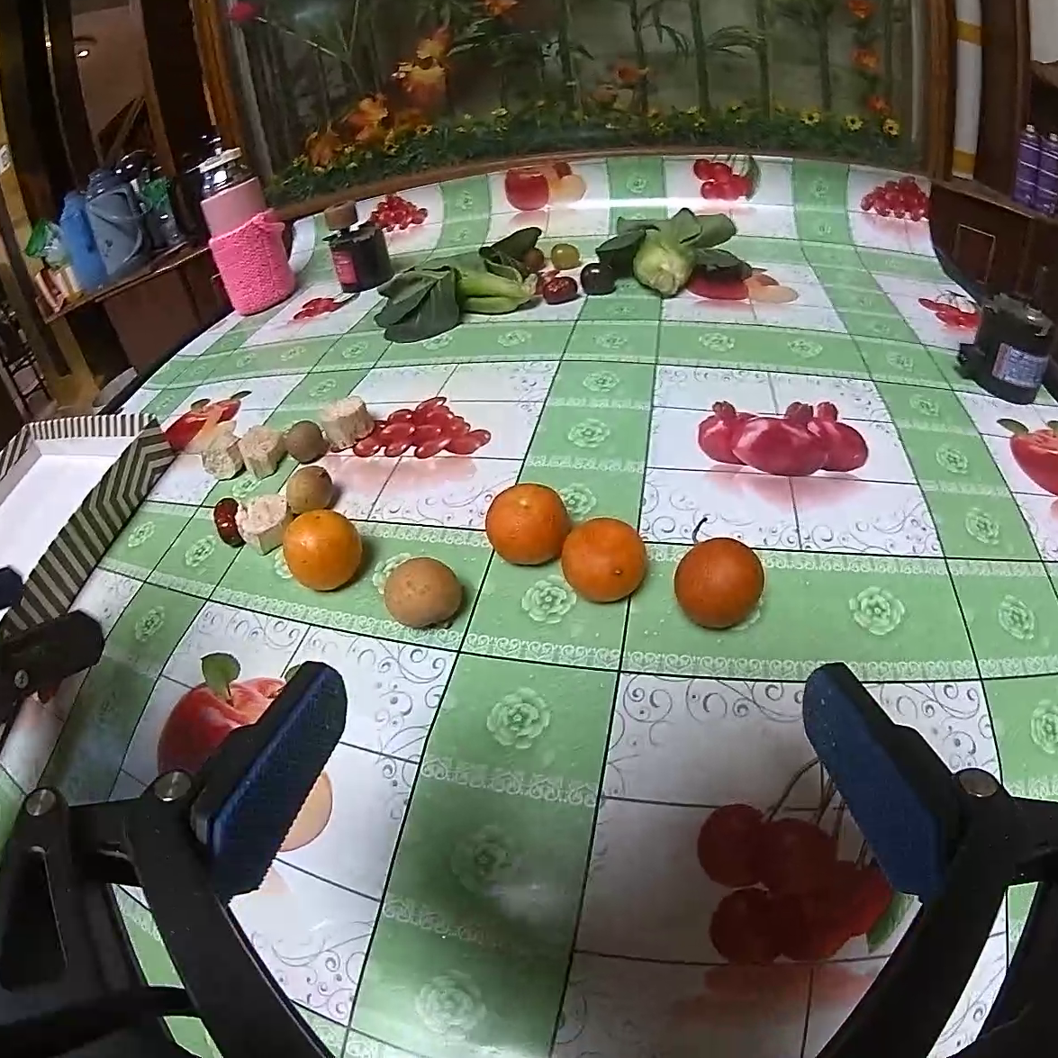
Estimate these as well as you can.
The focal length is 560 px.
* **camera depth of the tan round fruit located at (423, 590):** 7.6 in
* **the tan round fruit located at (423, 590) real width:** 1.1 in
